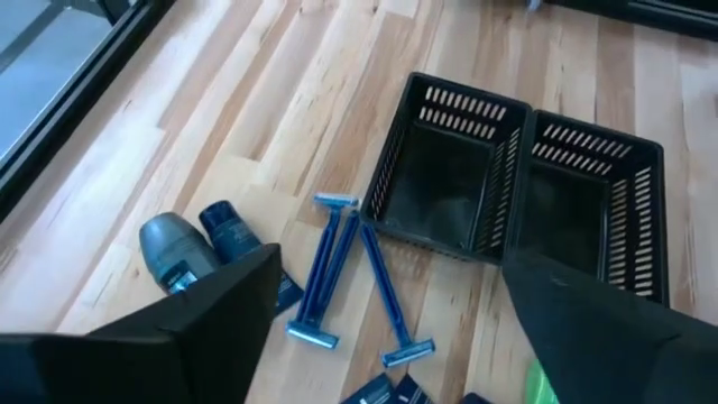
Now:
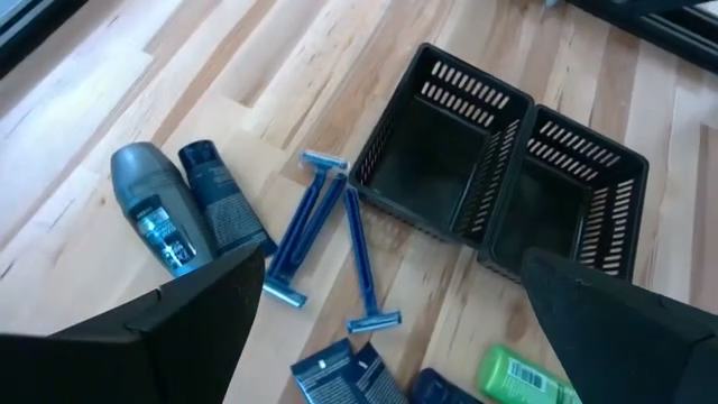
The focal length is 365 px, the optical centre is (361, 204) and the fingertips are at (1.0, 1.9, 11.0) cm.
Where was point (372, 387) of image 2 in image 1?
out of view
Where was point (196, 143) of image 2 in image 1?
[214, 204]
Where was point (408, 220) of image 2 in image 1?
[426, 246]
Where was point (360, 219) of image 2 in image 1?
[379, 251]
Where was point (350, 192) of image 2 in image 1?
[366, 227]
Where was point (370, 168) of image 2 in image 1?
[381, 201]
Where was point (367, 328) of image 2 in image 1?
[402, 360]
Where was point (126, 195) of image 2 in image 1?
[156, 265]
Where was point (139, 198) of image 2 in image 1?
[168, 265]
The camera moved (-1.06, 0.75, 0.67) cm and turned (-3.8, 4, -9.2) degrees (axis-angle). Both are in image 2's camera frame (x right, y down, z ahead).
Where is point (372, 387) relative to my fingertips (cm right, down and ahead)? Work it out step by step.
In image 1: out of view, so can't triangulate
Depth by eye ≈ 24.1 cm
Right of the camera = (x - centre x) * depth / focal length = (372 - 361) * 24.1 / 365 = 0.7 cm
Down from the camera = (y - centre y) * depth / focal length = (387 - 204) * 24.1 / 365 = 12.1 cm
Offset = (right, down, depth) - fingertips = (0.7, 12.1, 24.1) - (1.0, 1.9, 11.0) = (-0.3, 10.2, 13.1) cm
Would closing now pinch that exact spot? no
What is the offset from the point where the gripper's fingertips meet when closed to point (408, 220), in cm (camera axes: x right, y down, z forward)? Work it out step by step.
In image 1: (426, 246)
Lens distortion: small
Corrected for the turn = (426, 246) rotated by (3.8, -4, 9.2) degrees = (394, 229)
Parallax in x = 394 - 408 = -14 px
Pixels from centre = 394 - 361 = 33 px
Depth = (focal length * move right - pixels from centre * move ahead) / parallax = (365 * (-1.06) - 33 * 0.67) / (-14) = (-386.9 - 22.11) / (-14) = -409.01 / (-14) = 29.2 cm
Right of the camera = (x - centre x) * depth / focal length = (408 - 361) * 29.2 / 365 = 3.8 cm
Down from the camera = (y - centre y) * depth / focal length = (220 - 204) * 29.2 / 365 = 1.3 cm
Offset = (right, down, depth) - fingertips = (3.8, 1.3, 29.2) - (1.0, 1.9, 11.0) = (2.8, -0.6, 18.2) cm
Would closing now pinch that exact spot? no
